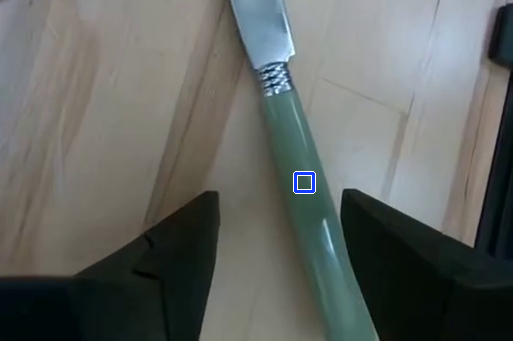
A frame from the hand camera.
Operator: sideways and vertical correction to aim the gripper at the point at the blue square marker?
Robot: 0.3 in to the right, then 0.2 in up.
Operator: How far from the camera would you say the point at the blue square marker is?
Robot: 4.6 in.
